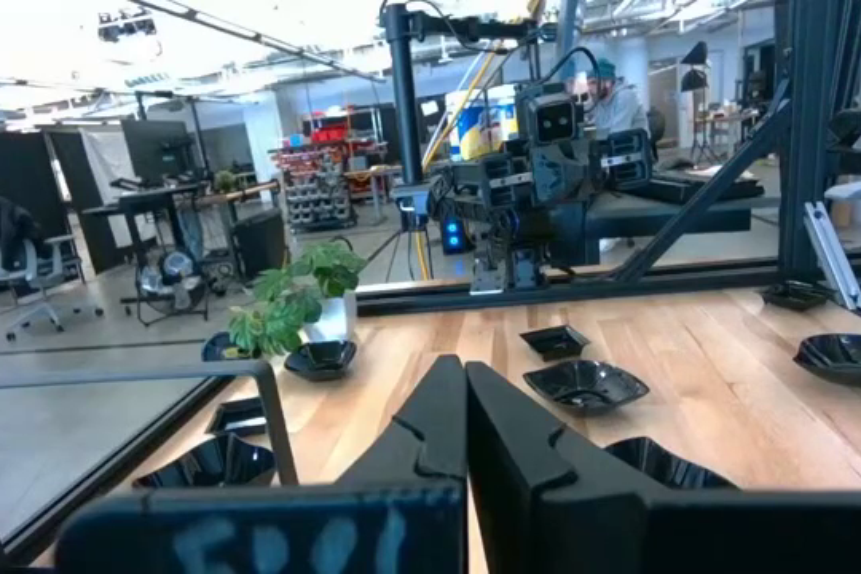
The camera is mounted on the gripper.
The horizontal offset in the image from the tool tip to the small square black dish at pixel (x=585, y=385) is 0.124 m right.
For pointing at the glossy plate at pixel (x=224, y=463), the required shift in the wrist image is down.
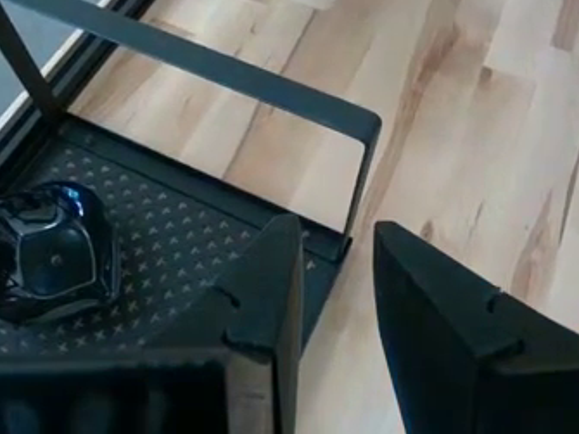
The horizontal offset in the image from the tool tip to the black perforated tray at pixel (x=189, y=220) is 0.080 m left.
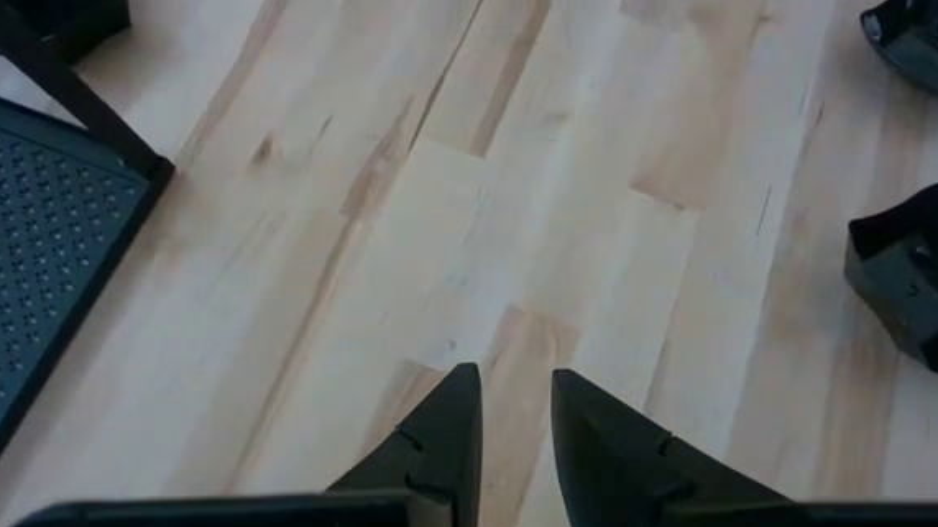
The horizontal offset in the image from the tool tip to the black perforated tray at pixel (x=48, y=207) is 0.261 m left.
